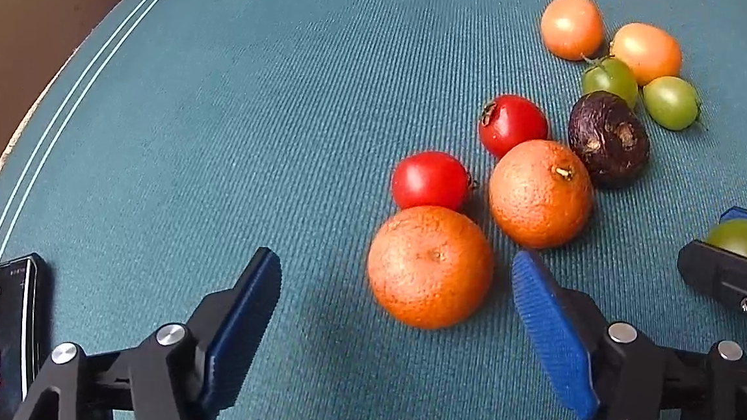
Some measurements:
Input: Find the true width of the orange at 428,266. (in cm)
Output: 3.8
Input: Which one is less deep in the scene, the dark wrinkled fruit at 605,134 or the orange at 428,266?
Output: orange
